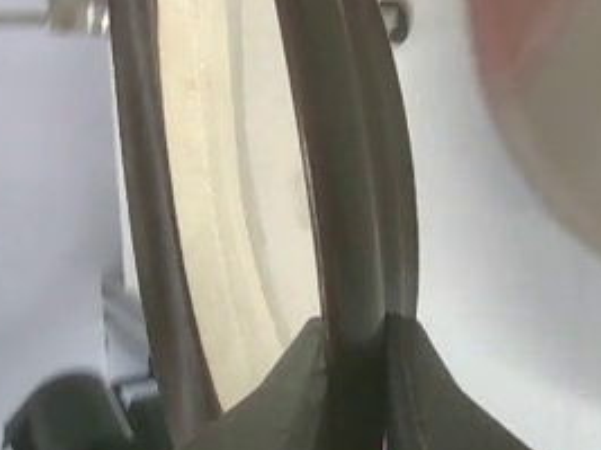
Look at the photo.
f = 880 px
**Out of point 19,388 and point 356,331, which one is the farther away?**
point 19,388

**Between point 82,239 and point 210,291, which is at greater depth?**
point 82,239

**Point 34,88 or point 277,187, which one's closer?**
point 277,187

**how far is point 34,88 from point 210,291 in real life**
about 699 mm

**How far is point 356,331 from point 82,239?**
about 827 mm

**Kindly provide the distance between point 277,187 and point 19,388.**
about 808 mm

**Find the depth of point 12,394.**
about 921 mm

